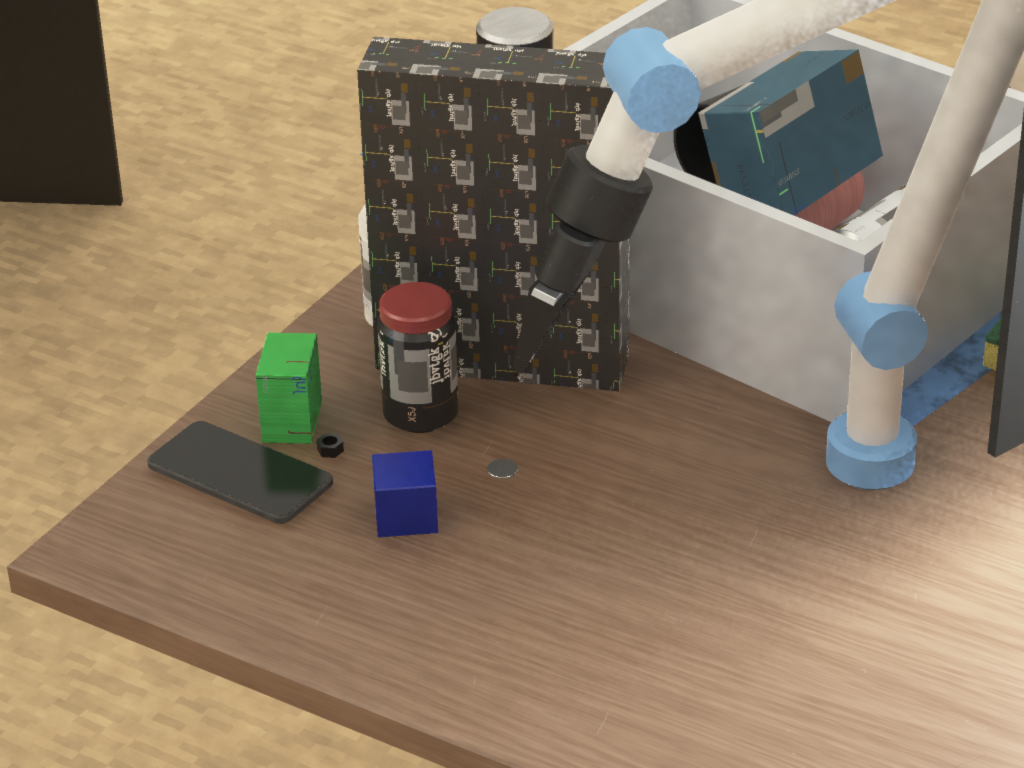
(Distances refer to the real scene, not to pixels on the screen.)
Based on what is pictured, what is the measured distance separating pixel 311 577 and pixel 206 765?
1.153m

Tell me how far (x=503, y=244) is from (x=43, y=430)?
1666 millimetres

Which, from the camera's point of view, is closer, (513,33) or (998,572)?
(998,572)

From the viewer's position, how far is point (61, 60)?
3.964m

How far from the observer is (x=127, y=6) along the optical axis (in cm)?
468.4

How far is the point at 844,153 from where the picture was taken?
2.186 m

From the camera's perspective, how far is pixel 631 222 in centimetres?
184.4

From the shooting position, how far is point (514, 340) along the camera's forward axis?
2.145 m

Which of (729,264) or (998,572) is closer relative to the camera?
(998,572)

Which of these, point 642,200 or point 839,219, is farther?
point 839,219

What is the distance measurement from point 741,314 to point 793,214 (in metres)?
0.096

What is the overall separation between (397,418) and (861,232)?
1.357ft

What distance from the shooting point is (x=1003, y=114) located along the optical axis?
2.219 m

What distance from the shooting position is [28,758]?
307.4 cm

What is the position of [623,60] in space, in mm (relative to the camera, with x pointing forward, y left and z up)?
(1808, -78, 226)

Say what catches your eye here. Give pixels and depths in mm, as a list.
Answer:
- box (484, 198): 2071 mm

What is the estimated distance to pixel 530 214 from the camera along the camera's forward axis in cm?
207.2

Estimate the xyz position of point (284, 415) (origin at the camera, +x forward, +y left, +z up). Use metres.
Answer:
(2.089, 0.184, -0.025)
